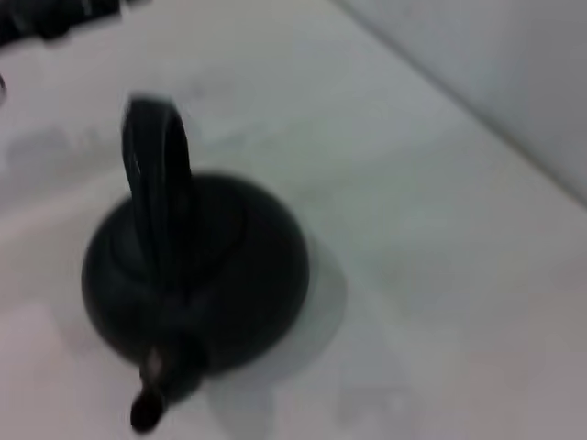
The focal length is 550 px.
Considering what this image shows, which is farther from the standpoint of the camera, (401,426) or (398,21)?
(398,21)

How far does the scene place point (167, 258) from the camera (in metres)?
0.267

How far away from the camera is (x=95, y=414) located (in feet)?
1.055

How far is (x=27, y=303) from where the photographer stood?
38.1 cm

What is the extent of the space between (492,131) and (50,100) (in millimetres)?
404

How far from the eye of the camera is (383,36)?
0.537 metres

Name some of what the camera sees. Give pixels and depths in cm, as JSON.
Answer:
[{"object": "teapot", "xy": [197, 275], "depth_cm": 27.9}]

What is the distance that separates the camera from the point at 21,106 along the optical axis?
53.7cm

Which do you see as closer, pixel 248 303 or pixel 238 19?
pixel 248 303

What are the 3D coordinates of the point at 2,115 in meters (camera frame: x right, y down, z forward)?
(-0.282, -0.100, 0.531)

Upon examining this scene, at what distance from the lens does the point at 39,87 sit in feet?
1.823

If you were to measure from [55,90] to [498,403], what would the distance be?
0.481 meters

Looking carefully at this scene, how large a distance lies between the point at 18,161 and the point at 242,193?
26.5 centimetres

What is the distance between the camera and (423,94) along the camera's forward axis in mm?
470

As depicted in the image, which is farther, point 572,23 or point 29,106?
point 29,106

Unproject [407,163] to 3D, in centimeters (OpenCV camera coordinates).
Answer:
(8.1, -4.4, 41.9)

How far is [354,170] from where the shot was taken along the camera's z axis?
0.422 metres

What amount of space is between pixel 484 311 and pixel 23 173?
0.378 meters
